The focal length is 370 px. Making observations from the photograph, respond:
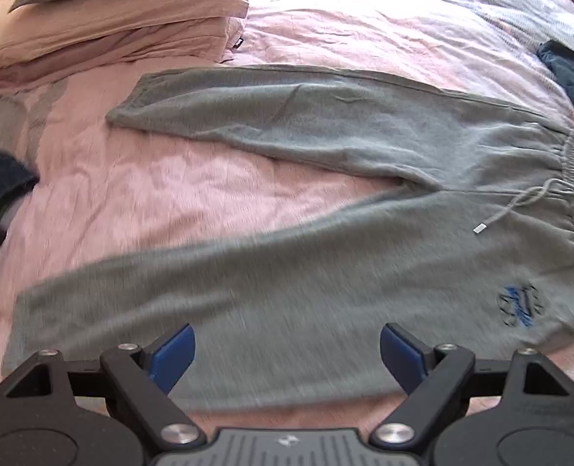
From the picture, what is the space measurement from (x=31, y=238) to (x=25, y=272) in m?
0.060

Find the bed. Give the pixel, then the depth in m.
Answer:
(210,202), 0.483 m

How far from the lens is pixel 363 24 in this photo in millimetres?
739

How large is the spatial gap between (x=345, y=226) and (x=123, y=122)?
449 mm

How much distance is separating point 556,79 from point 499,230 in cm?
53.9

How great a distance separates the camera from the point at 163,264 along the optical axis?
41.6cm

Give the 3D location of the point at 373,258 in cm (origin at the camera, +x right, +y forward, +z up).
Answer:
(9.9, 41.4, -2.9)

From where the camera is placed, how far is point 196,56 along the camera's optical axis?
27.41 inches

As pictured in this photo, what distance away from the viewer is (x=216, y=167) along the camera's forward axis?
1.765 ft

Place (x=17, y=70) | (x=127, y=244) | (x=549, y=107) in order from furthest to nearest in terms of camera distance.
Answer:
1. (x=17, y=70)
2. (x=549, y=107)
3. (x=127, y=244)

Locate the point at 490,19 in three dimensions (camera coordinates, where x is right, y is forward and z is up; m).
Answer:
(0.554, 0.764, 0.586)

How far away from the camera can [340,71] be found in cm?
62.0

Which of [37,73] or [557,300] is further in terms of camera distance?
[37,73]

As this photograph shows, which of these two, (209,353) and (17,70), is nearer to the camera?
(209,353)

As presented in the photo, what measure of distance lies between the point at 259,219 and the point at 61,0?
79.2 cm

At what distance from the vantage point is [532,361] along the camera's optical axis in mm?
77

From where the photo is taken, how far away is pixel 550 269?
38.5 centimetres

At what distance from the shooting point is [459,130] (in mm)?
552
